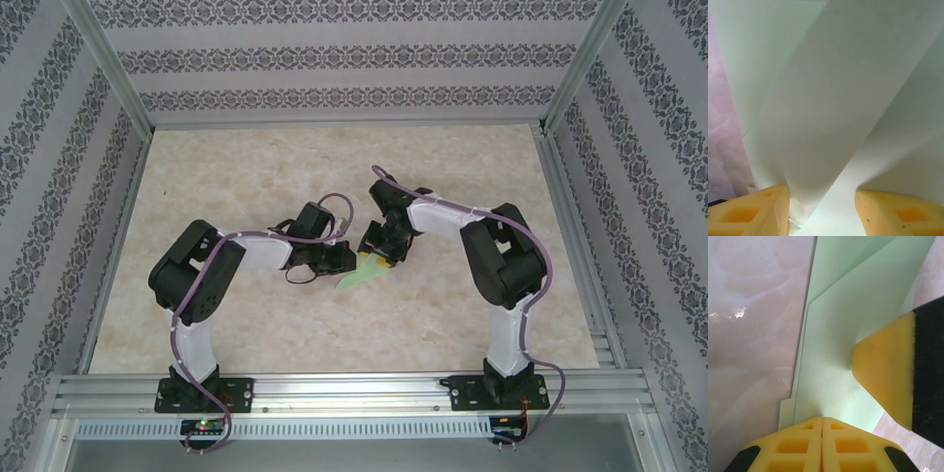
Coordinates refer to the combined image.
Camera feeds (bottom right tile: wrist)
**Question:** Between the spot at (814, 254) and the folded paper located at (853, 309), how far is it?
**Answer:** ~33 mm

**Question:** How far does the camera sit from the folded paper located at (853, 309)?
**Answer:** ~98 mm

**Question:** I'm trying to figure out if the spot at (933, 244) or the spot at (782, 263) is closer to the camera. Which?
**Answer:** the spot at (782, 263)

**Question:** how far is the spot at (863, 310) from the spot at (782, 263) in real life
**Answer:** ~51 mm

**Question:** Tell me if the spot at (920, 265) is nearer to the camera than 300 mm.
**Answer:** yes

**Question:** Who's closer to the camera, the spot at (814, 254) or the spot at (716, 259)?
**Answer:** the spot at (716, 259)

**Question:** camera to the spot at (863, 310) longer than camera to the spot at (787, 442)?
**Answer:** yes

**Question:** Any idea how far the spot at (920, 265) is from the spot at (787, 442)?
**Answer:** ~144 mm

